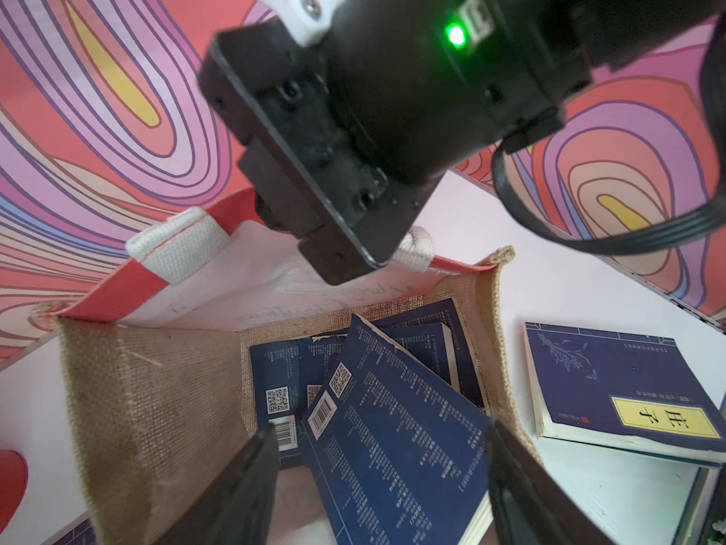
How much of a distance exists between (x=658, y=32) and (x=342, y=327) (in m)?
0.353

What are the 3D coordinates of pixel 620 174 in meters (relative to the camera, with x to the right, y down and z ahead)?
(0.390, -0.139, 0.439)

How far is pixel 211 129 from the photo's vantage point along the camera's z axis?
1.665 feet

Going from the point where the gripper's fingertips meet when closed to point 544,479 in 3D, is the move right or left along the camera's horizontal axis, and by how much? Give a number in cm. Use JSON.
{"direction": "right", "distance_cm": 3.6}

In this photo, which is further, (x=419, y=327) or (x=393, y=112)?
(x=419, y=327)

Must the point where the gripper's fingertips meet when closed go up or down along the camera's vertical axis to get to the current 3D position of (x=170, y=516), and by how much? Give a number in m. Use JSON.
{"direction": "down", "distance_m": 0.072}

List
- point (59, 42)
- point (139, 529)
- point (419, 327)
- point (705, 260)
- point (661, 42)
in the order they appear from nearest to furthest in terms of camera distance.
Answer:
point (661, 42) → point (139, 529) → point (419, 327) → point (59, 42) → point (705, 260)

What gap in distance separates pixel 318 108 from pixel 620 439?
1.352 ft

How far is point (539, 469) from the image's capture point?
0.231 ft

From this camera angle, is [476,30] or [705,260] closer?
[476,30]

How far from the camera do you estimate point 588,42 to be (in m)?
0.061

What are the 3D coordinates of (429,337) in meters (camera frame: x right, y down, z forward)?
(0.061, 0.056, 0.278)

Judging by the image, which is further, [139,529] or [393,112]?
[139,529]

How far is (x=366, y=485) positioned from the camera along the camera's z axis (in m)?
0.233

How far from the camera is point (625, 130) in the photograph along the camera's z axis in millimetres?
404

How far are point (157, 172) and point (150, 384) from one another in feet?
1.392

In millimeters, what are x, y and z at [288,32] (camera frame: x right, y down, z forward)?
(-19, -57, 78)

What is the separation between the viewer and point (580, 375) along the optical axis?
348mm

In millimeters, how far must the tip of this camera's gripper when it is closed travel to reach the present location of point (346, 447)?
194

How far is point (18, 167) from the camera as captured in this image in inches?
15.39

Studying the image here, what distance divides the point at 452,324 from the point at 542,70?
0.220m

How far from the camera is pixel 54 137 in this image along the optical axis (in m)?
0.397

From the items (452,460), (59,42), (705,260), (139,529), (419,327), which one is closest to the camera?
(139,529)

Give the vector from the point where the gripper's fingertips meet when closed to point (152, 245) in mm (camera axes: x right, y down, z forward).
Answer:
(-103, -61, 52)

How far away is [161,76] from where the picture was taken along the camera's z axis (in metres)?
0.431

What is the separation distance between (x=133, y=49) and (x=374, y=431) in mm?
510

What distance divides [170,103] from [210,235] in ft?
1.337
